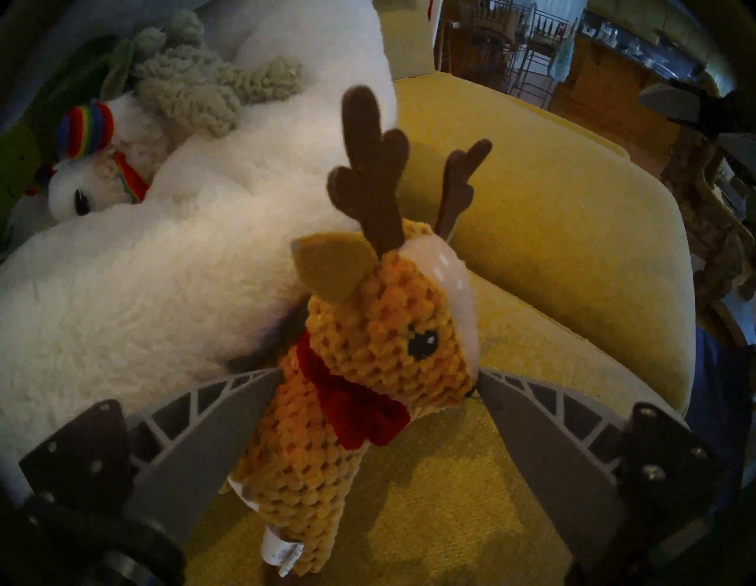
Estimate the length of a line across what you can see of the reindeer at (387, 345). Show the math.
Actual size ≈ 6.2 cm
Endpoints: (305, 324), (477, 369)
Apparent size = √((477 − 305)² + (369 − 324)²) = 178 px
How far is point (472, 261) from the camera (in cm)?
31.6
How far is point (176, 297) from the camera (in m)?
0.09
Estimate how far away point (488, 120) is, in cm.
46.4
